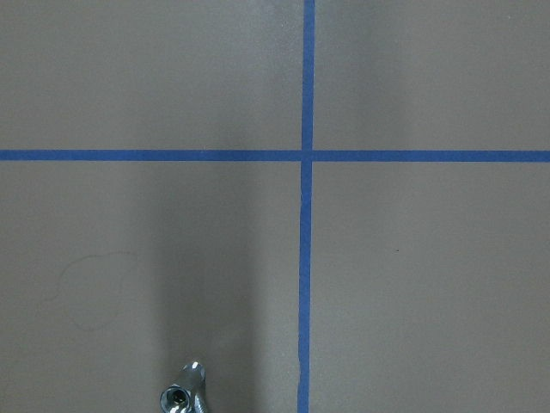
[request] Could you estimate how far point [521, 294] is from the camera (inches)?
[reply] 13.7
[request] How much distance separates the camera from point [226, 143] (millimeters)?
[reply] 361
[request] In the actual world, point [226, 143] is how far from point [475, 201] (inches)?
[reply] 9.0
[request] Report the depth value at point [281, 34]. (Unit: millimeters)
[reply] 358
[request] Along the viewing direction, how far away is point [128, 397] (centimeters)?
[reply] 36.6
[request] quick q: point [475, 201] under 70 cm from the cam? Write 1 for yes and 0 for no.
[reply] 1
